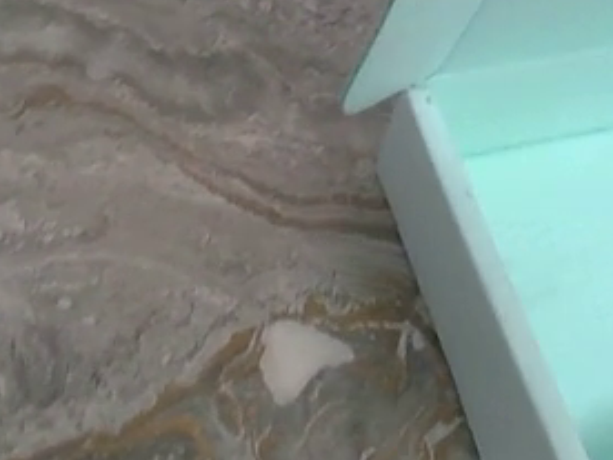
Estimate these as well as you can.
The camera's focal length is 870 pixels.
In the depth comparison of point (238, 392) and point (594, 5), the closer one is point (594, 5).
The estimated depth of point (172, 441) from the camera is 20 cm.
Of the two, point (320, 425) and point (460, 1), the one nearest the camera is point (460, 1).
